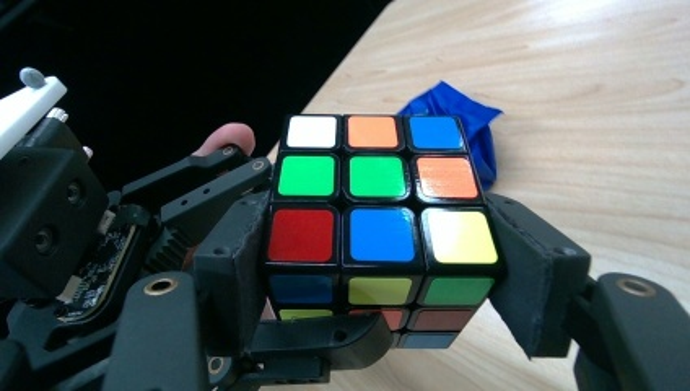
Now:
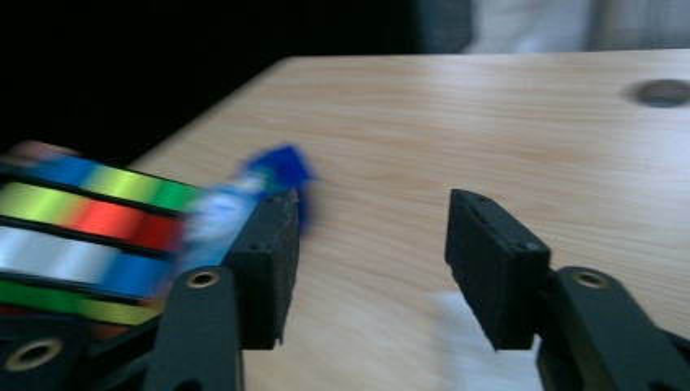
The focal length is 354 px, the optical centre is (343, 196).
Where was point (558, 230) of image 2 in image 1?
out of view
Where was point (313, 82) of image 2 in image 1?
[432, 14]
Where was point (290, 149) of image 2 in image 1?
[447, 86]
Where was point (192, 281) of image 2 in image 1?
on the gripper
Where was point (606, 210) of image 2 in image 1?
out of view
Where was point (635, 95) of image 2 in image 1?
out of view
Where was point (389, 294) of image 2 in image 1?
[662, 238]
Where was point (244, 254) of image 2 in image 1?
on the gripper
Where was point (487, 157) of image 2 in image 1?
out of view
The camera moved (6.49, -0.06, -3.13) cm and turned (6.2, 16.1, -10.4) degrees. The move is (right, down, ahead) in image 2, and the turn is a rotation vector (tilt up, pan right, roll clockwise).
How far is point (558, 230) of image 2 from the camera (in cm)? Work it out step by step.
Match in image 1: out of view, so can't triangulate
Depth by eye: about 23.3 cm
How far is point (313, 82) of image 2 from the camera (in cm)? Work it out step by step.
Match in image 1: (432, 14)
Lens distortion: small
With the camera's turn undone = (432, 14) rotated by (-6.2, -16.1, 10.4) degrees = (355, 75)
Disparity in x = 355 - 313 = 42 px
Pixels from centre = 355 - 343 = 12 px
Depth = (focal length * move right - pixels from centre * move ahead) / disparity = (354 * 6.49 - 12 * (-3.13)) / 42 = (2297.46 - (-37.56)) / 42 = 2335.02 / 42 = 55.6 cm
